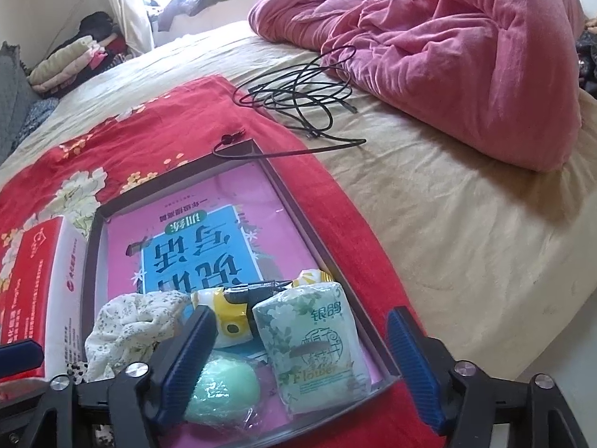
To grasp the soft rectangular tissue pack at x=315, y=352, the gripper must open about five centimetres.
Of the round mint-green puff at x=223, y=390 and the shallow grey tray at x=288, y=200, the one sitting further away is the shallow grey tray.
In camera coordinates, the rumpled pink quilt at x=466, y=46 has a depth of twenty-five centimetres.
